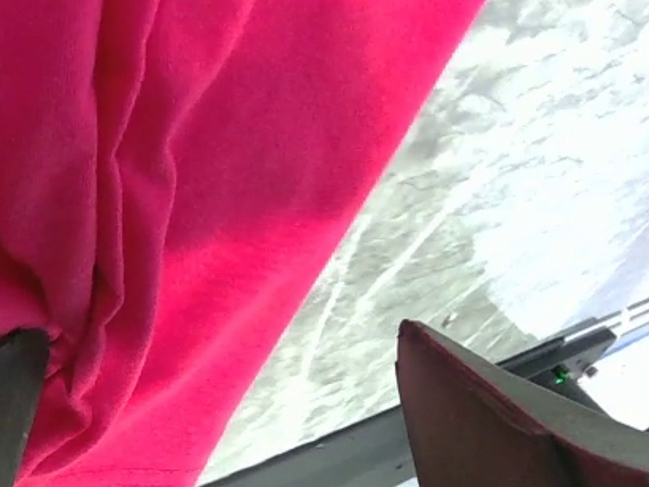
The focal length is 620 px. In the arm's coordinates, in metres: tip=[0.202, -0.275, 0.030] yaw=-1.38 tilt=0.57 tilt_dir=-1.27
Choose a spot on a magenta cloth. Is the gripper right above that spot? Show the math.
Magenta cloth: pixel (96, 108)
Where the gripper would land: (191, 296)
Error right in the image ≈ -0.014 m
Error up in the image ≈ 0.060 m
Image right, in the arm's axes = (cos(yaw), sin(yaw)) = (cos(-1.38), sin(-1.38)) = (0.190, -0.982)
Image up, in the arm's axes = (-sin(yaw), cos(yaw)) = (0.982, 0.190)
Move = error right * image right + error up * image up = -0.014 * (0.190, -0.982) + 0.060 * (0.982, 0.190) = (0.056, 0.025) m
Target = tip + move = (0.202, -0.275) + (0.056, 0.025) = (0.258, -0.250) m
Distance to move = sqrt(0.056^2 + 0.025^2) = 0.061 m
Lined up (within 0.02 m)? 0.061 >= 0.02, so no
